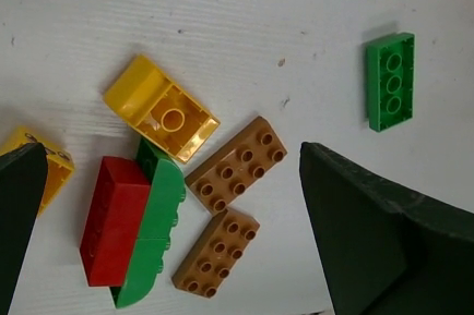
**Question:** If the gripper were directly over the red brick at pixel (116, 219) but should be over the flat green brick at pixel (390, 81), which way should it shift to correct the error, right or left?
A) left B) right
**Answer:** B

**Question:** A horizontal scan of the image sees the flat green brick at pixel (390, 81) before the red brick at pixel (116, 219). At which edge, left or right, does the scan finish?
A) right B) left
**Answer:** B

